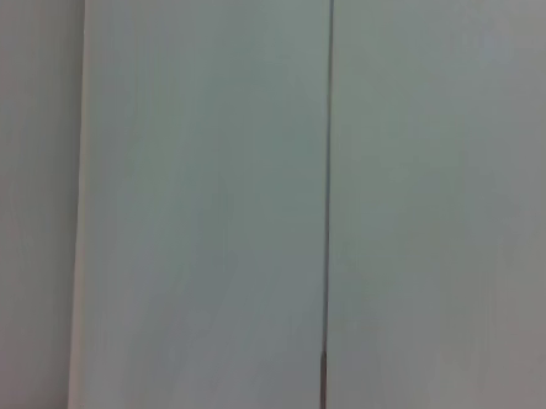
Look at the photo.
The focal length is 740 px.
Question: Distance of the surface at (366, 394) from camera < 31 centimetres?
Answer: no

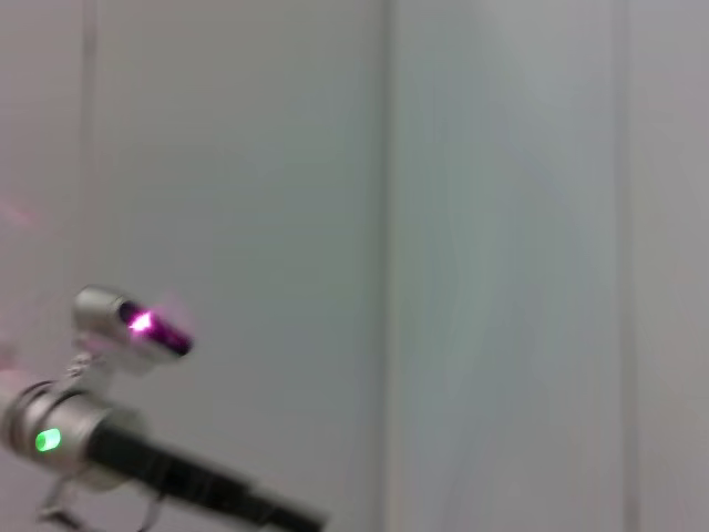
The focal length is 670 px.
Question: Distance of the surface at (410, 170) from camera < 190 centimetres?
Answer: yes

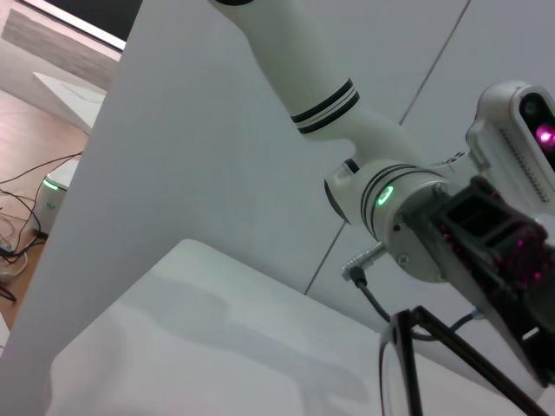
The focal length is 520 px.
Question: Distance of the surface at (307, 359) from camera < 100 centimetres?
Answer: yes

